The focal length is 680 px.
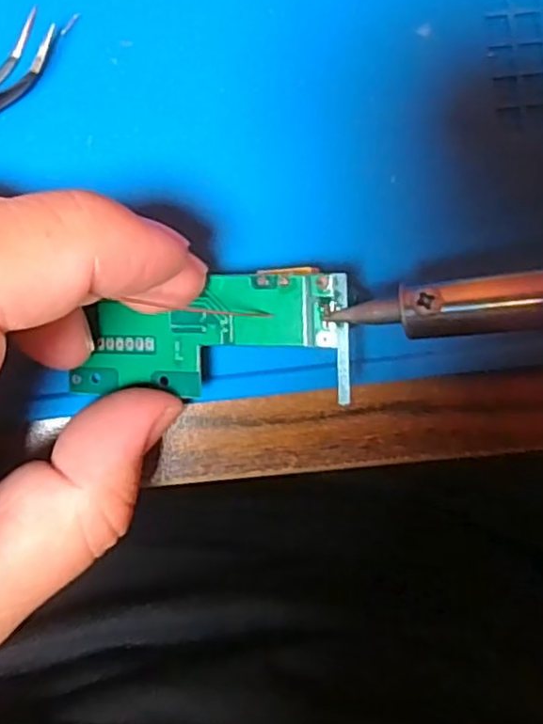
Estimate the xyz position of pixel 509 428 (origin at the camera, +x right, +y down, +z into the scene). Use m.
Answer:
(0.061, 0.015, 0.183)

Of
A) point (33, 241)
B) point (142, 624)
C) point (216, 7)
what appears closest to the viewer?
point (33, 241)

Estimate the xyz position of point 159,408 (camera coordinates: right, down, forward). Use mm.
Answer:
(-25, 9, 155)

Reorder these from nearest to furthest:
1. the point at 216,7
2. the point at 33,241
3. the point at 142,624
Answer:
the point at 33,241 < the point at 216,7 < the point at 142,624

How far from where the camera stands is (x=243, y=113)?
16.2 centimetres

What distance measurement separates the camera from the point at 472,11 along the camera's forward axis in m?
0.16

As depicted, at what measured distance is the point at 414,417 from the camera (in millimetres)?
179

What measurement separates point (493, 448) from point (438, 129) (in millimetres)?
83

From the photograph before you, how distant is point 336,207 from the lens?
169 millimetres

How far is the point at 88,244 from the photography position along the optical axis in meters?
0.11

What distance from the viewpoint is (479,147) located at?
0.17m

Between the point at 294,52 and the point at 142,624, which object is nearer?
the point at 294,52

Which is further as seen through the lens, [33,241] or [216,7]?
[216,7]

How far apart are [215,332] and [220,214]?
31 mm

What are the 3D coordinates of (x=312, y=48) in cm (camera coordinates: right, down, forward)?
(1.1, -8.0, 16.1)

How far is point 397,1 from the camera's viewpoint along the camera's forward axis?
16.1 cm

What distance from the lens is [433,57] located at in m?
0.17

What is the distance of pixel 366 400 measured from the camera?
177 mm

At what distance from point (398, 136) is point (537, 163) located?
36 millimetres

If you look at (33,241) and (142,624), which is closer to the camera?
(33,241)

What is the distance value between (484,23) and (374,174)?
0.160 feet

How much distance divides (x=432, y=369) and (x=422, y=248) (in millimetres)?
31

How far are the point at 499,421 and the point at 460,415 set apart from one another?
0.01 metres
